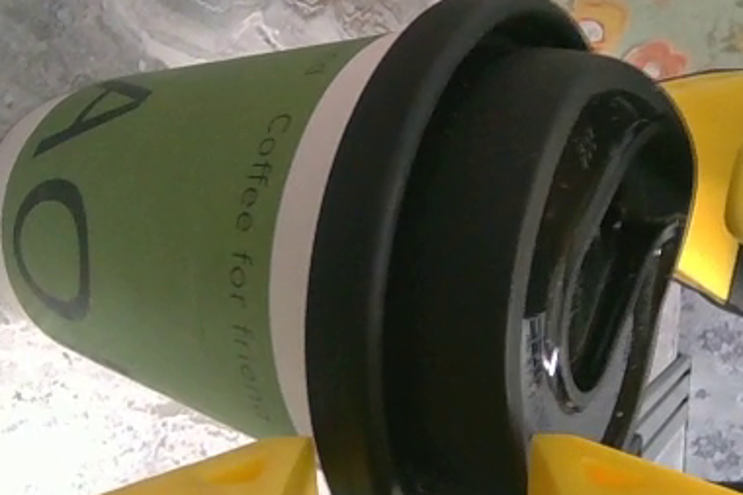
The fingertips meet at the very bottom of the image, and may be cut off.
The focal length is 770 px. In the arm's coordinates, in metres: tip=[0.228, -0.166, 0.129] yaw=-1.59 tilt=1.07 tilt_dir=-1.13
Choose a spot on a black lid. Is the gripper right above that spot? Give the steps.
Black lid: at (438, 308)
Going straight down, the gripper lands at: (421, 477)
Error right in the image ~ -0.004 m
Error up in the image ~ 0.022 m
Image right, in the arm's axes = (cos(yaw), sin(yaw)) = (cos(-1.59), sin(-1.59)) = (-0.019, -1.000)
Image up, in the arm's axes = (-sin(yaw), cos(yaw)) = (1.000, -0.019)
Move = error right * image right + error up * image up = -0.004 * (-0.019, -1.000) + 0.022 * (1.000, -0.019) = (0.022, 0.004) m
New position = tip + move = (0.228, -0.166) + (0.022, 0.004) = (0.250, -0.162) m
Length of the move = sqrt(0.022**2 + 0.004**2) = 0.022 m
Lined up (within 0.02 m)? 0.022 >= 0.02, so no
